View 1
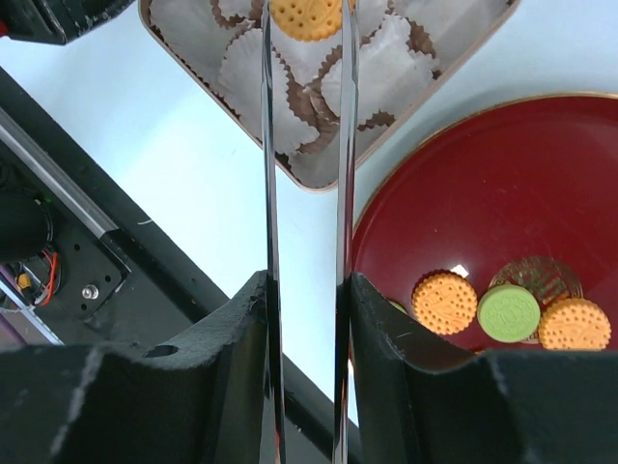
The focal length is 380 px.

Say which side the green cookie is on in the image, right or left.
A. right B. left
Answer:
A.
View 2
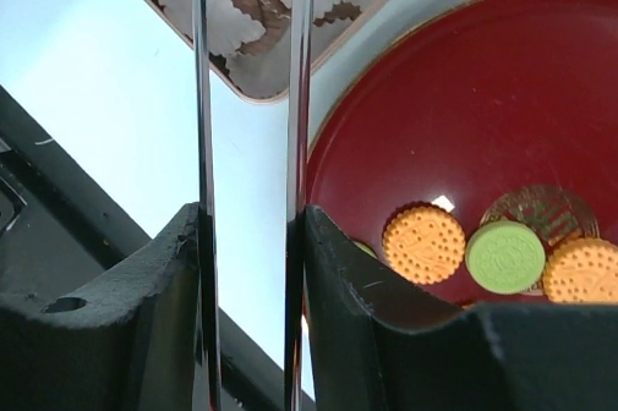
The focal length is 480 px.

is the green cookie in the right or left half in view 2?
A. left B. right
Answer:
B.
